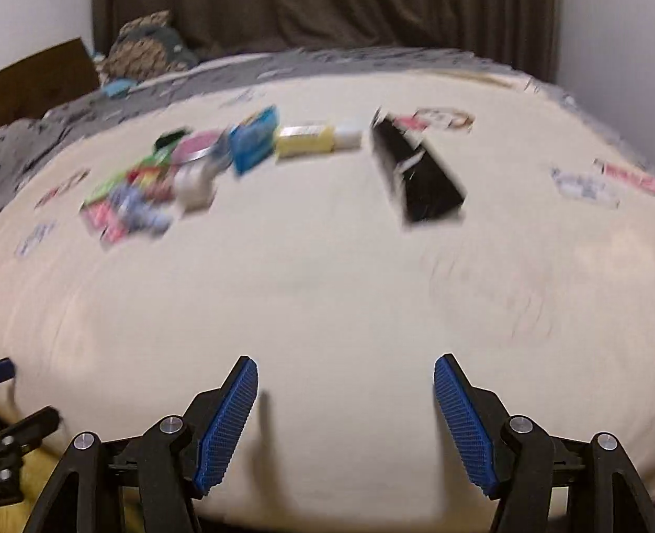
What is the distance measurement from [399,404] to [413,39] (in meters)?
1.62

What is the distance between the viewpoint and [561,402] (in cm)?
10.4

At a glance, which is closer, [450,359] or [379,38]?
[450,359]

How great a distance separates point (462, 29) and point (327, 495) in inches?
71.27

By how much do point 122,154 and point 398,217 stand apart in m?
0.47

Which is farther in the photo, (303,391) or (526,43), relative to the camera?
(526,43)

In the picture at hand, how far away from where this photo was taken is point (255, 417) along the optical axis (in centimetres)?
12.5

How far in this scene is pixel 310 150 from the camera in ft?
0.94

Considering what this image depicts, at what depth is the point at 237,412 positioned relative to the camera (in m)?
0.09

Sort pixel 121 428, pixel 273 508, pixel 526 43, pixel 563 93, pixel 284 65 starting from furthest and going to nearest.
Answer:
pixel 526 43, pixel 284 65, pixel 563 93, pixel 121 428, pixel 273 508

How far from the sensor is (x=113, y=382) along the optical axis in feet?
0.47

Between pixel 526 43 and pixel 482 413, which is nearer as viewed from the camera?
pixel 482 413

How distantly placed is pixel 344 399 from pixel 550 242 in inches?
6.30

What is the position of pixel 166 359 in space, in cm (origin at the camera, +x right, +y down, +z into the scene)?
(-8.4, 4.7, 14.8)

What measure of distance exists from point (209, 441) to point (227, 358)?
0.264ft

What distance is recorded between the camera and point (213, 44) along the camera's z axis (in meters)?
1.38

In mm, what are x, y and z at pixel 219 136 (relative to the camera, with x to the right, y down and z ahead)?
(-111, -133, 299)

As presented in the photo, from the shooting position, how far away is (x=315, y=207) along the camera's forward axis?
0.23 meters

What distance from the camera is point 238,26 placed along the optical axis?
1.29 meters

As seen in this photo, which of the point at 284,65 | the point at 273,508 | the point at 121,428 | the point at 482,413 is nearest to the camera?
the point at 482,413

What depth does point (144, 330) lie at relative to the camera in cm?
16.2

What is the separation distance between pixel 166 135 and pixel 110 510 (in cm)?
41.7

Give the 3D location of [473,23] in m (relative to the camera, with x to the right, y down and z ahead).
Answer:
(0.703, -1.229, 1.150)
